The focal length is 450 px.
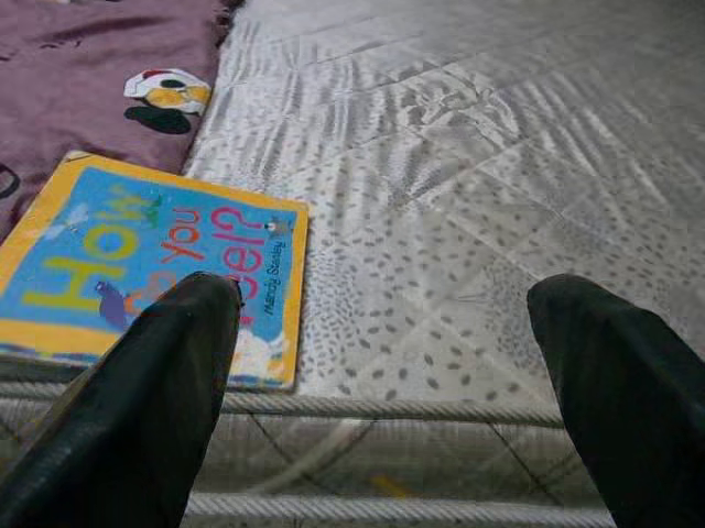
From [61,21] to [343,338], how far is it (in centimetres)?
54.2

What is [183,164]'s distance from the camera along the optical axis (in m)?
0.41

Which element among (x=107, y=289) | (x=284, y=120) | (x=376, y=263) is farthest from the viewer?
(x=284, y=120)

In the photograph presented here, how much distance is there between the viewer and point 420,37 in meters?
0.73

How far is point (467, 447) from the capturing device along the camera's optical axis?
0.888 ft

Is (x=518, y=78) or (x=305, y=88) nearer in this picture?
(x=305, y=88)

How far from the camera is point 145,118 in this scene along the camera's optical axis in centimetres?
41.8

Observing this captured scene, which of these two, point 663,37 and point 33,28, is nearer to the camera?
point 33,28

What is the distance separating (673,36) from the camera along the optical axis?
3.023ft

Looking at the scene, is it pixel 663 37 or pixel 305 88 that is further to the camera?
pixel 663 37

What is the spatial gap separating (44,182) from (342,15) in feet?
1.97

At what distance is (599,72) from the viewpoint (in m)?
0.72

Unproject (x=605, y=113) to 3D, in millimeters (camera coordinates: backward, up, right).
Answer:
(-607, 201, 343)

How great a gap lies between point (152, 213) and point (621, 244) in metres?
0.40

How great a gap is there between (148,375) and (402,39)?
758 millimetres

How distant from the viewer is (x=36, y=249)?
27.7 centimetres

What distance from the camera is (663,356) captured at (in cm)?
6.5

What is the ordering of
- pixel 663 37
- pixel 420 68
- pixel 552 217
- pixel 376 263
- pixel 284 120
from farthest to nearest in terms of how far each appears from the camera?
1. pixel 663 37
2. pixel 420 68
3. pixel 284 120
4. pixel 552 217
5. pixel 376 263

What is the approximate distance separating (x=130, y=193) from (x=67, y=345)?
0.422ft

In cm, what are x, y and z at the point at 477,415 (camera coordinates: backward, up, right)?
(-27.4, -9.4, 7.6)

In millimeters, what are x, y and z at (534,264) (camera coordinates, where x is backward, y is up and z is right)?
(-373, -3, 151)

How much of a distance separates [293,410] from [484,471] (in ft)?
0.40

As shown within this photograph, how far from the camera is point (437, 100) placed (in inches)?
22.47
